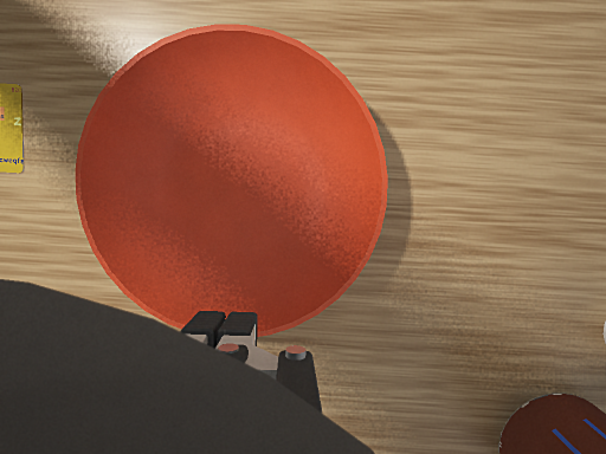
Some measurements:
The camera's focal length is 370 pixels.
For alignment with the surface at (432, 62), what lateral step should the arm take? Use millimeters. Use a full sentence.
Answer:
The TCP must translate sideways to align with the surface at (432, 62), by 102 millimetres right.
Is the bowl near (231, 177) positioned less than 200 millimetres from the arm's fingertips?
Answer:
yep
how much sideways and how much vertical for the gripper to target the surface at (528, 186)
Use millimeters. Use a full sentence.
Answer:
You point straight at the surface at (528, 186) after moving 165 millimetres right and 55 millimetres up.
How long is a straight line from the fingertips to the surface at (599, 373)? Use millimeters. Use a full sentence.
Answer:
From the fingertips, the distance to the surface at (599, 373) comes to 260 millimetres.
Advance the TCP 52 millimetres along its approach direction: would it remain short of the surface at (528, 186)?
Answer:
yep
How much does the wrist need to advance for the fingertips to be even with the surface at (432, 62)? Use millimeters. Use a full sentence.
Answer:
To be level with the surface at (432, 62), the gripper must still advance 115 millimetres.
